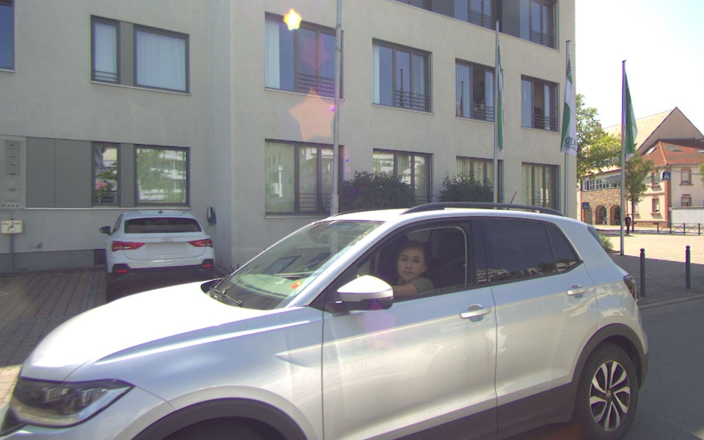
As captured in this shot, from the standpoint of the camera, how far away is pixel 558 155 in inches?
682

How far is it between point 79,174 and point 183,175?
102 inches

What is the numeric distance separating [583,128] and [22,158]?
57286mm

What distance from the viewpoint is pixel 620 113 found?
51.0 feet

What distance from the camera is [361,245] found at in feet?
7.11

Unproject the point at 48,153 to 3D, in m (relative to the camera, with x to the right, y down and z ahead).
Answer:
(-7.81, -1.65, 11.11)

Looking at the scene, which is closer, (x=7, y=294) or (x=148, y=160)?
(x=7, y=294)

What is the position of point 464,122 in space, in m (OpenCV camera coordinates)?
(3.95, -3.27, 14.73)

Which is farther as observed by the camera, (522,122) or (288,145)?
(522,122)

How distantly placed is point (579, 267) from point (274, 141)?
32.9ft

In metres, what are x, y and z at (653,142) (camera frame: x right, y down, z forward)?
(39.95, -9.86, 55.39)

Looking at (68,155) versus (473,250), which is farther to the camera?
(68,155)

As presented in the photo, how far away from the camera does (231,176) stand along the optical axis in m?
10.8

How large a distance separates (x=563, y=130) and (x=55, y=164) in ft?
49.1

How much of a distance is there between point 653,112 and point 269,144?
66190 mm

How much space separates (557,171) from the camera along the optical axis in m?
17.3

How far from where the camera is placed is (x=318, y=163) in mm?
12420

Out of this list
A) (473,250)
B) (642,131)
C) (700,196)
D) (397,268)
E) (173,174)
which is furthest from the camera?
(642,131)

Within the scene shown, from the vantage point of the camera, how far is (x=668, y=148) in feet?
173

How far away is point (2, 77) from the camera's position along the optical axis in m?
10.6

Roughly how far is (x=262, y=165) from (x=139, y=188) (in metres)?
3.83

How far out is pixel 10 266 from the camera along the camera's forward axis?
33.9 feet

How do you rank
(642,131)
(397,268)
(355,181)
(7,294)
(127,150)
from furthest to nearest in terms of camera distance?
(642,131)
(127,150)
(355,181)
(7,294)
(397,268)
